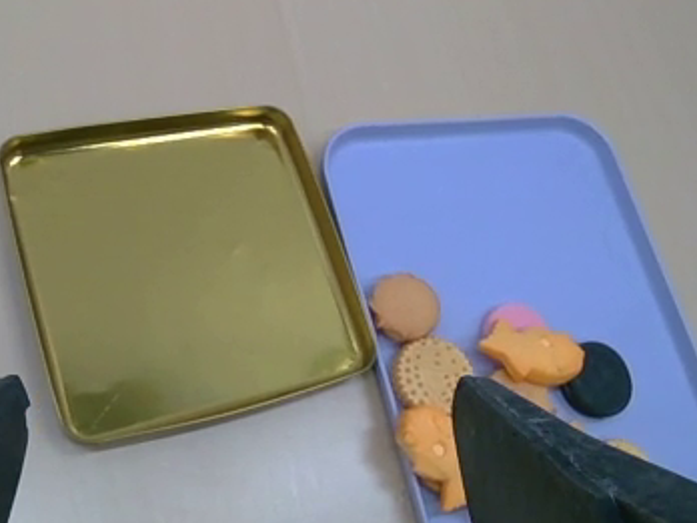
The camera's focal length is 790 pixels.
<question>Distance of the point at <31, 39> from the lens, in cm? Roughly is fine. Tell me briefly.</question>
<answer>Depth: 45 centimetres.</answer>
<question>Work out how far the point at <181, 185> is from the camera's viewpoint. Report lengths in cm. Roughly is fine. Tell me briefly.</question>
<answer>Estimated at 45 centimetres.</answer>
<question>quick check: the point at <57, 311> or the point at <437, 173> closer to cam? Tell me briefly.</question>
<answer>Pretty sure it's the point at <57, 311>.</answer>
<question>The point at <627, 31> vs the point at <319, 433>, which is nearer the lens? Tell me briefly.</question>
<answer>It looks like the point at <319, 433> is nearer.</answer>
<question>is the point at <303, 135> further away than 80 centimetres from cam</question>
<answer>No</answer>
<question>Please estimate how far the point at <181, 185> lies from the point at <57, 311>. Report lengths in cm. Roughly is fine. Tell me briefly.</question>
<answer>They're about 10 centimetres apart.</answer>
<question>what is distance between the point at <31, 39> and the point at <627, 31>
Report lengths in cm. Roughly is fine. Tell me briefly.</question>
<answer>Estimated: 45 centimetres.</answer>
